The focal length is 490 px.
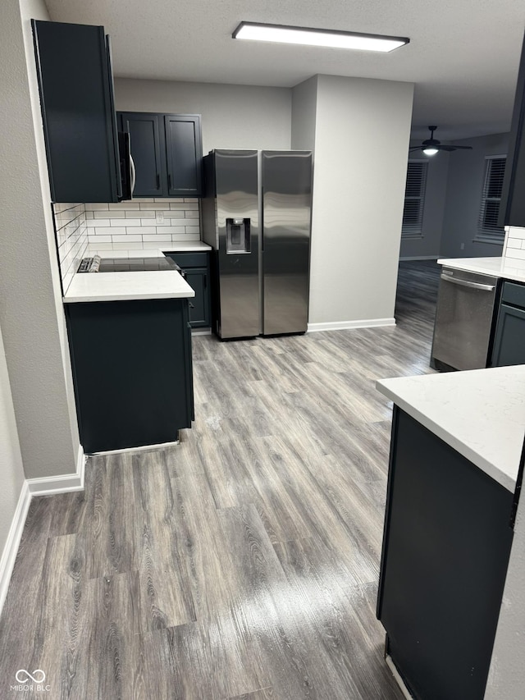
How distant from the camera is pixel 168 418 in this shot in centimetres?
274

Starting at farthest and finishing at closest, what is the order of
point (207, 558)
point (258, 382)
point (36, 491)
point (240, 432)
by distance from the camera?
1. point (258, 382)
2. point (240, 432)
3. point (36, 491)
4. point (207, 558)

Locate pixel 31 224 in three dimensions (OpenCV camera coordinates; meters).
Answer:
(-0.93, -0.51, 1.99)

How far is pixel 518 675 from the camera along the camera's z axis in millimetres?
852

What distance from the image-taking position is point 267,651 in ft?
5.03

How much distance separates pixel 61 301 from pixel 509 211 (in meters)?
2.06

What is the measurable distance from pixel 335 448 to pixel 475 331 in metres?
1.50

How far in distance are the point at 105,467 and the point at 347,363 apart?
223 cm

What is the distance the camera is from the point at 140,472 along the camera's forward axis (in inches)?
99.3

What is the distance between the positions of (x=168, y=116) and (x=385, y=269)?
2.53 m

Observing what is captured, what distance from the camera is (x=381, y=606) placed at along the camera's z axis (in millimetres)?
1496

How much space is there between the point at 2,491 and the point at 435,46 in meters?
3.78

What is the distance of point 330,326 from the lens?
5090 millimetres

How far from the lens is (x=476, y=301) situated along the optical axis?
3463mm

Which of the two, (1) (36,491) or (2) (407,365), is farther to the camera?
(2) (407,365)

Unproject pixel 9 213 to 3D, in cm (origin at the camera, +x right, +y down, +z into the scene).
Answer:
(-100, -54, 195)

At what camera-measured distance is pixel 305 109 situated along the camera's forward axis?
15.4 ft

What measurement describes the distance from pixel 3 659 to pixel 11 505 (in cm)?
61

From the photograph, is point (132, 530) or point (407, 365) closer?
point (132, 530)

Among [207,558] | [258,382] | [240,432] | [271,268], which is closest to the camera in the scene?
[207,558]

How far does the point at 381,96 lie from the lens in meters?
4.60

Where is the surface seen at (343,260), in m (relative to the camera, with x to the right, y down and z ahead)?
(0.80, -0.89, 4.92)

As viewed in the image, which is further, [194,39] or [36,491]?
[194,39]
